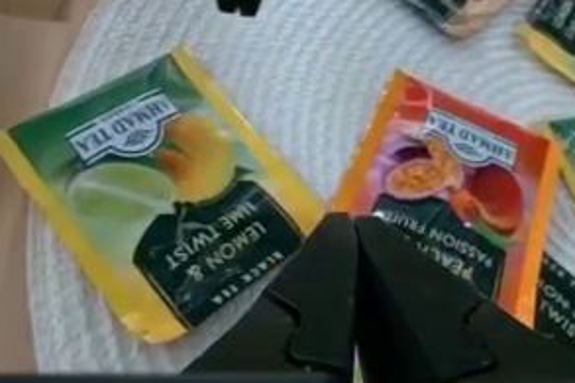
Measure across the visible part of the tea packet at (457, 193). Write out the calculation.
True span ≈ 6.6 cm
Endpoints: (360, 147), (545, 236)
Apparent span = √((545 - 360)² + (236 - 147)²) = 205 px
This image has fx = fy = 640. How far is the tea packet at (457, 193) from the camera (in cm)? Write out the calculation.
Depth = focal length × true span / apparent span = 640 × 6.6 / 205 = 20.6 cm
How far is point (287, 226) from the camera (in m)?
0.184
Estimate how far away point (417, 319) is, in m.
0.070
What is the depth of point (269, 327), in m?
0.067
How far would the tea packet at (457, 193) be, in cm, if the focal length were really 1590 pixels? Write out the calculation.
Depth = focal length × true span / apparent span = 1590 × 6.6 / 205 = 51.2 cm
